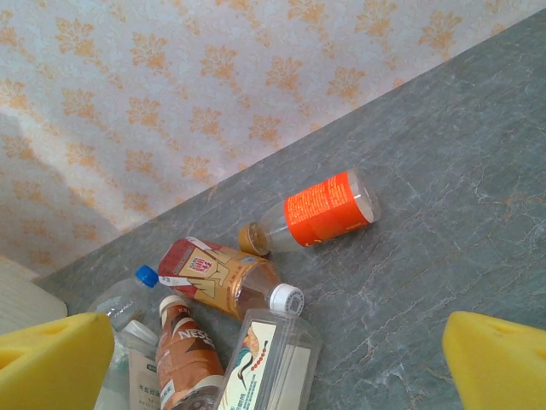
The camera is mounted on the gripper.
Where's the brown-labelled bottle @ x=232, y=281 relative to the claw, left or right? Left
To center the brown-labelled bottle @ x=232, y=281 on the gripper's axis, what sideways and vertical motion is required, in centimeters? 4.2 cm to the left, then 13.1 cm down
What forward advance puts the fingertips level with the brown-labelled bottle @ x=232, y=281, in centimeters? 18.1 cm
